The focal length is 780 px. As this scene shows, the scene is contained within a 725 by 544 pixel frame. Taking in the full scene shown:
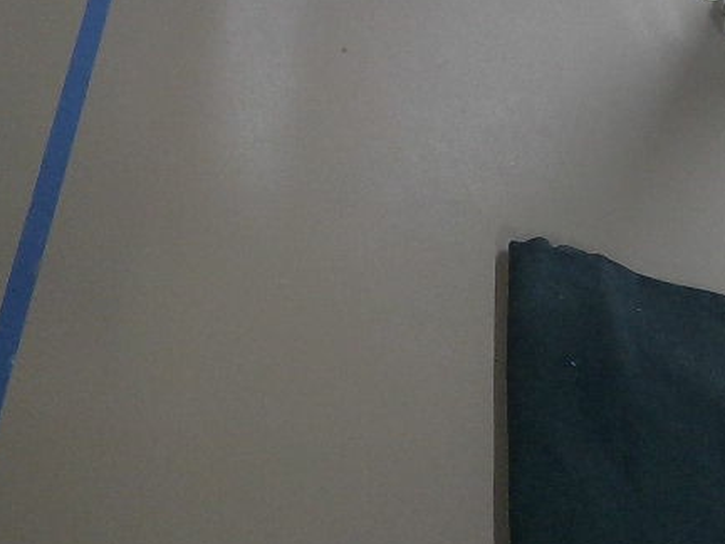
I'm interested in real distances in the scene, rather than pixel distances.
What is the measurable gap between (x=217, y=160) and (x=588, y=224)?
199 millimetres

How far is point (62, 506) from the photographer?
0.987ft

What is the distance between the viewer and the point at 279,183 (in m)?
0.370

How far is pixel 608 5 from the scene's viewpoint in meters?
0.475

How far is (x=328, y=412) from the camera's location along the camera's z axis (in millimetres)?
343

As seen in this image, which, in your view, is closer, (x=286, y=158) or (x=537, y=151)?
(x=286, y=158)

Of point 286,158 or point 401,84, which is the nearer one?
point 286,158

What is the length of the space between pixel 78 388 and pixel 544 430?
0.677 feet

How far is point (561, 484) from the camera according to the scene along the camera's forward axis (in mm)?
360

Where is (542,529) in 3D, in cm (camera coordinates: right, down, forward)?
(8.1, 11.5, 35.0)

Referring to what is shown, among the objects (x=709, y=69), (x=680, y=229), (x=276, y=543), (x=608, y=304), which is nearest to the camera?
(x=276, y=543)

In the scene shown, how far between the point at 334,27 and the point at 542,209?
0.479 ft

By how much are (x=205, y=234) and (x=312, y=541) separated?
13.9cm

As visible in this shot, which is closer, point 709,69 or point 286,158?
point 286,158

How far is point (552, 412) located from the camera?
371mm

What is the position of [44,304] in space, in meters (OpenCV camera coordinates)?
(-0.129, 0.013, 0.321)

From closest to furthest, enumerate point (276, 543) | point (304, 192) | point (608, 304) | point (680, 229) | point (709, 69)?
point (276, 543) < point (304, 192) < point (608, 304) < point (680, 229) < point (709, 69)

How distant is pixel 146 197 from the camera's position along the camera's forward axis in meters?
0.348

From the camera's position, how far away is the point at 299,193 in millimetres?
371

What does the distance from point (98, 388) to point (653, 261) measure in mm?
291

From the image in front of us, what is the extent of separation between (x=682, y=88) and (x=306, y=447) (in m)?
0.321

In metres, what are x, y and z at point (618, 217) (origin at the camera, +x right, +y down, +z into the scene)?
(0.141, -0.030, 0.427)

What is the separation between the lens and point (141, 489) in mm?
311
